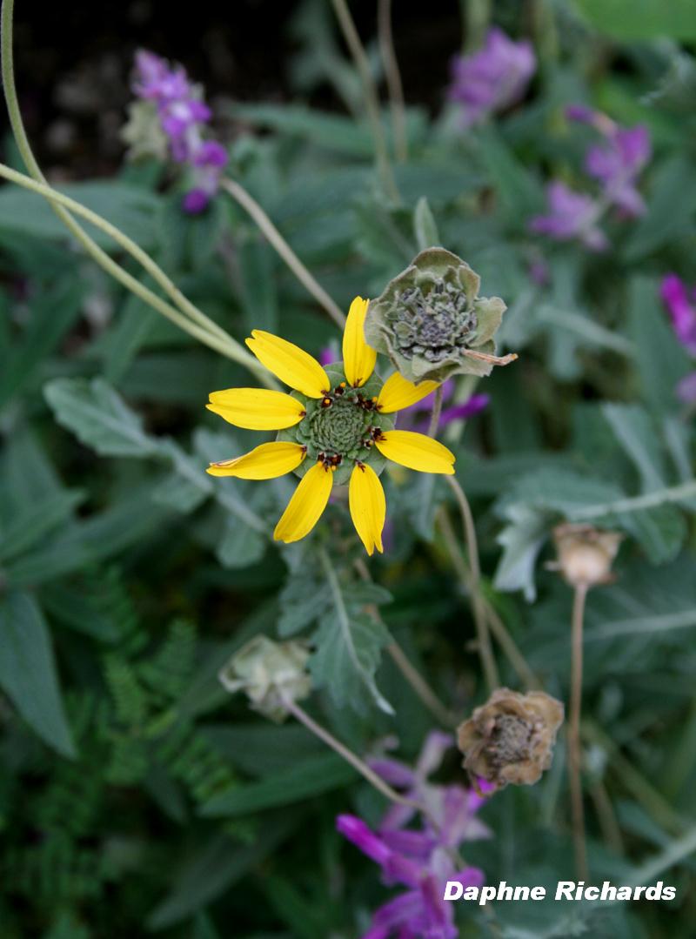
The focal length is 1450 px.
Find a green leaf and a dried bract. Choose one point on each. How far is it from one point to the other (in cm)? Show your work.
Green leaf: at (284, 787), depth ≈ 35.5 cm
Dried bract: at (436, 319), depth ≈ 25.3 cm
Gap across the image ≈ 10.9 cm
Depth gap = 35.5 − 25.3 = 10.2 cm
Total distance = √(gap across the image² + depth gap²) = √(10.9² + 10.2²) = 14.9 cm
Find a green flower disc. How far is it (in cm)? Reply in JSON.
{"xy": [340, 426], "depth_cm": 26.3}
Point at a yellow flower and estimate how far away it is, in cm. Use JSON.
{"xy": [329, 430], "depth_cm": 26.4}
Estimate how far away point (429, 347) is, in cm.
25.2
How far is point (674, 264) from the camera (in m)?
0.473
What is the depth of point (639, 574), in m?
0.394
